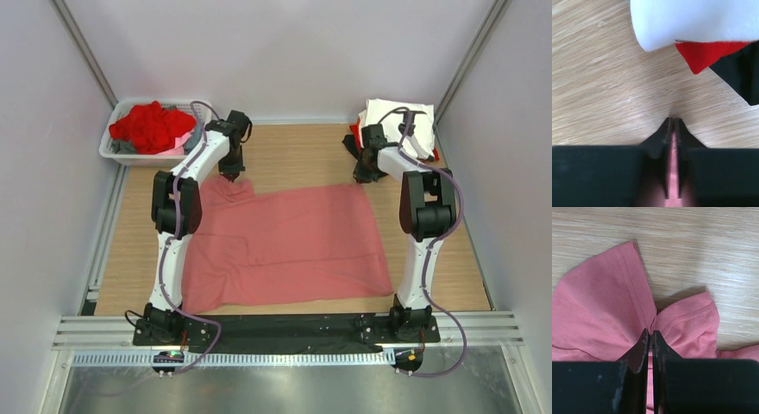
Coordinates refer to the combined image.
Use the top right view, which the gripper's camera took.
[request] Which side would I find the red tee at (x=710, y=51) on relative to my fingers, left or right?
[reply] right
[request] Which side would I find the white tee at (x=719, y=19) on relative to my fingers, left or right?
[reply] right
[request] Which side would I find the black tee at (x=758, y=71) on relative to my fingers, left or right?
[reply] right
